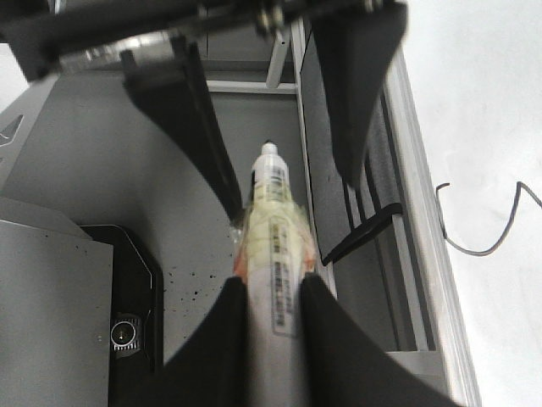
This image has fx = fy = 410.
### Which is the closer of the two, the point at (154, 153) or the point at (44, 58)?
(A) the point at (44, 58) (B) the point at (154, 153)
A

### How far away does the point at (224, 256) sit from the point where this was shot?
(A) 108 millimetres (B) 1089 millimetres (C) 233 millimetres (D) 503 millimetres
B

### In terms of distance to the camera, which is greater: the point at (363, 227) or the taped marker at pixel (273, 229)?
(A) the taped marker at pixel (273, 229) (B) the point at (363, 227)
B

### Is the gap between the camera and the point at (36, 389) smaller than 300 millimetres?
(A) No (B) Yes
A

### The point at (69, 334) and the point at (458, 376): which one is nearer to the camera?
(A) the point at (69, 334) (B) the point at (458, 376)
B

